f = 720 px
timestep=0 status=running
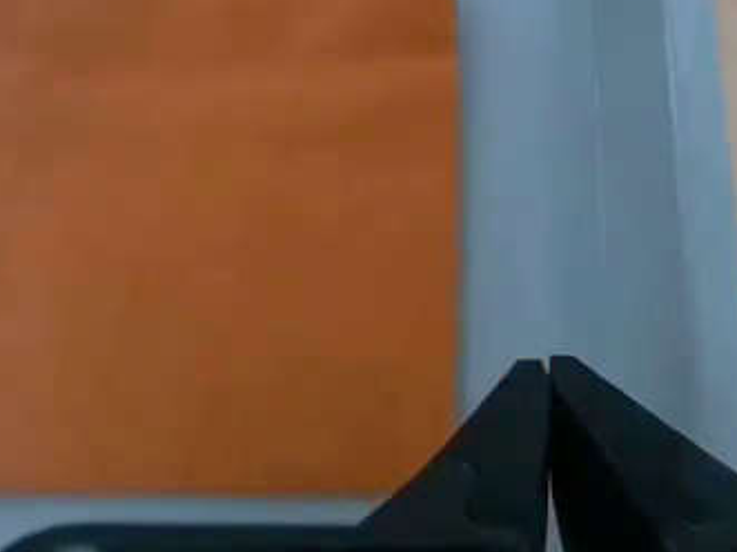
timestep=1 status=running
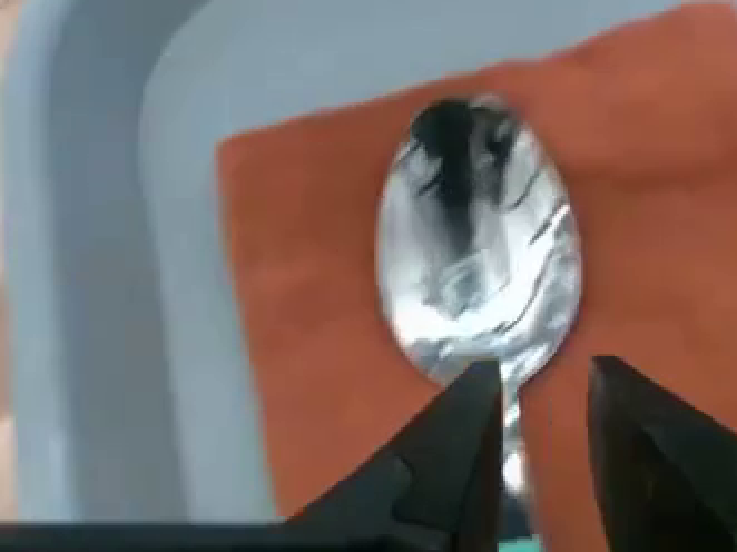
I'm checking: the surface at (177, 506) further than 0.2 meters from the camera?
no
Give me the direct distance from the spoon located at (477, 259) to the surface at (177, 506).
approx 0.075 meters
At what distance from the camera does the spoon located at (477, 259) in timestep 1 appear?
0.144 meters.
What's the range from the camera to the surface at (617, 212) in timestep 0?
Somewhere near 0.149 meters.
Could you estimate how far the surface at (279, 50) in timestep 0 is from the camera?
It's 0.175 meters away.
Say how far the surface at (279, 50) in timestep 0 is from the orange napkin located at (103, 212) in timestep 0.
About 0.054 meters.
